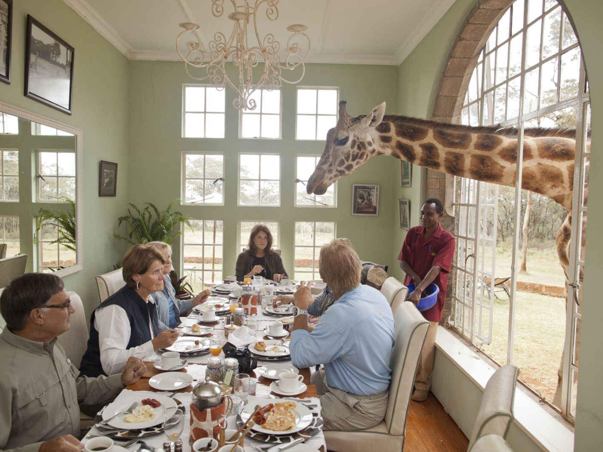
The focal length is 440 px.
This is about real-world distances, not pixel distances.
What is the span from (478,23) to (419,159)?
1.33m

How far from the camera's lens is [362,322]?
2024 mm

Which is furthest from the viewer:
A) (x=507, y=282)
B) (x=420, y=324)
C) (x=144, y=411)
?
(x=507, y=282)

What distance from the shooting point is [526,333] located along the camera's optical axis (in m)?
6.80

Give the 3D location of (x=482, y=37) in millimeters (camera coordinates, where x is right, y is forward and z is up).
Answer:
(1538, 3742, 1603)

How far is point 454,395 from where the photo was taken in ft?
11.1

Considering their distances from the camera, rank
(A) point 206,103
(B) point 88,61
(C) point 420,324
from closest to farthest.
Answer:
(C) point 420,324 < (B) point 88,61 < (A) point 206,103

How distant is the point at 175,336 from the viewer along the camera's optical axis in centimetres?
214

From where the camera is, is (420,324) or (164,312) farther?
(164,312)

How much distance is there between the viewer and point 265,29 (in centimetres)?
495

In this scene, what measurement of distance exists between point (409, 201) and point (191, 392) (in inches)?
149

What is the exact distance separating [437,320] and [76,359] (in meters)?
2.82

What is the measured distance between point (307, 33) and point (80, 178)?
9.69 feet

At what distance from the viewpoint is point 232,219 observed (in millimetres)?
5946

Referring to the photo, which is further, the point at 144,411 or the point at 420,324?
the point at 420,324

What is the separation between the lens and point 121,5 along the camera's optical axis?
4338 mm

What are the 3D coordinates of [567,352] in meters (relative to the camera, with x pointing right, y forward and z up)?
(1.41, 2.36, -0.67)

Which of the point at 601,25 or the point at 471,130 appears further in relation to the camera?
the point at 471,130

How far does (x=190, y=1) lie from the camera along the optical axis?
4224 mm

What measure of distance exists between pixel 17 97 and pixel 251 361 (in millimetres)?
2961

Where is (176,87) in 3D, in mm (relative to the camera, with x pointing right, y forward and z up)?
(-1681, 5841, 1856)

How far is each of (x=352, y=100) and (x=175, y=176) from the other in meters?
2.60

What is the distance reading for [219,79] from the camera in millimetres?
3660
